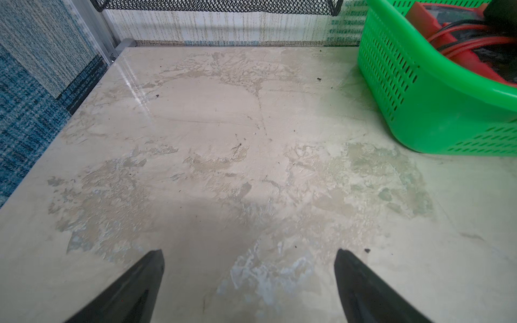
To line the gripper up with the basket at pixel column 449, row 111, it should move 167 mm to the right and 52 mm up.
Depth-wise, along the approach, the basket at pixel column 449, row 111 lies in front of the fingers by 88 mm.
